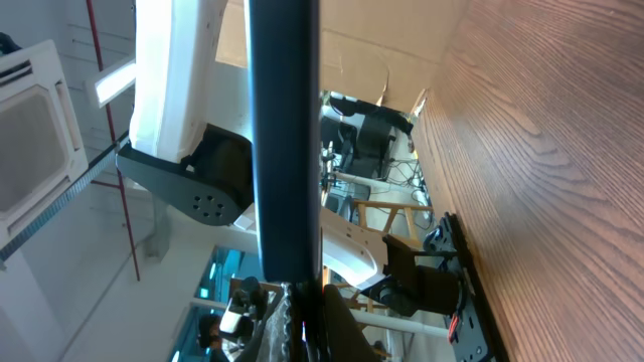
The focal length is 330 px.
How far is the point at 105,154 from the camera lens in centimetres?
322.8

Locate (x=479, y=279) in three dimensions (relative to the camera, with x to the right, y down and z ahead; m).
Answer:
(0.223, 0.138, 0.451)

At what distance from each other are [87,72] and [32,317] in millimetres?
2322

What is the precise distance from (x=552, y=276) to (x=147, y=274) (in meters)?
5.082

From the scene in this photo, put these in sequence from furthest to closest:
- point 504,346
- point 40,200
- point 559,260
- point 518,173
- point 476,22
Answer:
point 40,200 > point 476,22 > point 518,173 > point 504,346 > point 559,260

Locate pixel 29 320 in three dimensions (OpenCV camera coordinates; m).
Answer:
(-2.593, 1.263, 2.905)

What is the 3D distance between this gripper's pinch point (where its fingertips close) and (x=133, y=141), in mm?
272

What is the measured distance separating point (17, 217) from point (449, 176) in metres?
2.828

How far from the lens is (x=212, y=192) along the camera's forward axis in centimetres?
31.4

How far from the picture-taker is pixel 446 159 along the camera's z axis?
0.633m

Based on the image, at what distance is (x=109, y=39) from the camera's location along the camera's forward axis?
317.6 cm

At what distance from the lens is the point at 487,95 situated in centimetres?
54.5

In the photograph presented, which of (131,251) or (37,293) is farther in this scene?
(131,251)

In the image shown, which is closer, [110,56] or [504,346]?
[504,346]

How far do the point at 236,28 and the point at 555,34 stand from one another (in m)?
0.633

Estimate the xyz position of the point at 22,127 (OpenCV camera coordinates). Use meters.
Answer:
(-1.904, -0.336, 2.079)

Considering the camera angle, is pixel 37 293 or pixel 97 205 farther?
pixel 97 205

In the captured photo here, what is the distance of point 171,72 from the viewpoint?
25.3 cm

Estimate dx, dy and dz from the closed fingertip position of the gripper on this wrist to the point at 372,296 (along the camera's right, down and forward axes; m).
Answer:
(0.072, 0.121, 0.341)

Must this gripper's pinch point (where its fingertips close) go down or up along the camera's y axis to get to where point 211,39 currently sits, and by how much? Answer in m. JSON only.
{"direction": "up", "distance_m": 0.143}

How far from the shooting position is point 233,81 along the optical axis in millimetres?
3824

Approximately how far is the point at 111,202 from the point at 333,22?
4.137 m

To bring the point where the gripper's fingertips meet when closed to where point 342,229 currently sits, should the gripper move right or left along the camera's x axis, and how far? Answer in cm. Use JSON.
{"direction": "right", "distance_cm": 3.0}

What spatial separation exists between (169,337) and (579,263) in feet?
15.443

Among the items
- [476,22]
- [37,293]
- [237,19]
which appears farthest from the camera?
[37,293]

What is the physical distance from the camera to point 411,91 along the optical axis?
80.8 centimetres

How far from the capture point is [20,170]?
2.163 m
